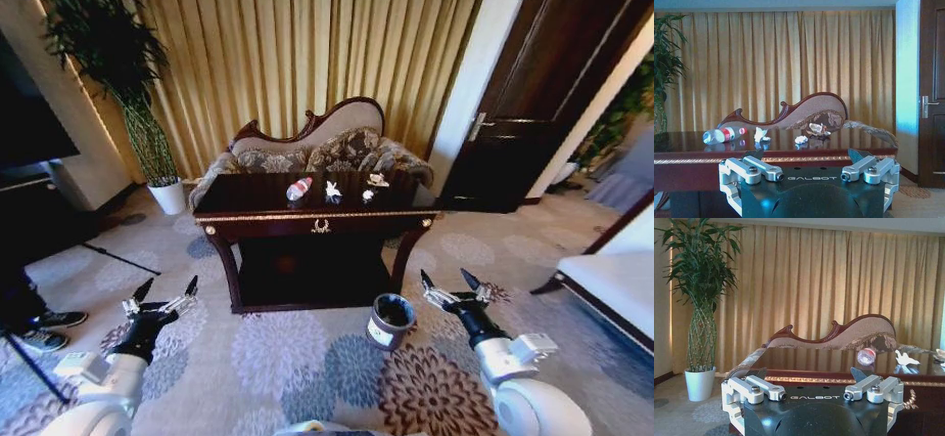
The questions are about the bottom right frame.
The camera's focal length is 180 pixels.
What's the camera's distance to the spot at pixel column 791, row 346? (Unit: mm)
That's 2044 mm.

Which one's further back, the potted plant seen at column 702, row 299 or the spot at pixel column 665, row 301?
The spot at pixel column 665, row 301 is further away.

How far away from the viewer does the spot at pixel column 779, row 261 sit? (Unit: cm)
It's roughly 272.3 cm from the lens.

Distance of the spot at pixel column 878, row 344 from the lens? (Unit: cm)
The camera is 201.6 cm from the spot at pixel column 878, row 344.

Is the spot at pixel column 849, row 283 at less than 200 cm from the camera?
nope

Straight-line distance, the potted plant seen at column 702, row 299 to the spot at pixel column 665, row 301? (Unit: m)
That's roughly 0.976 m.

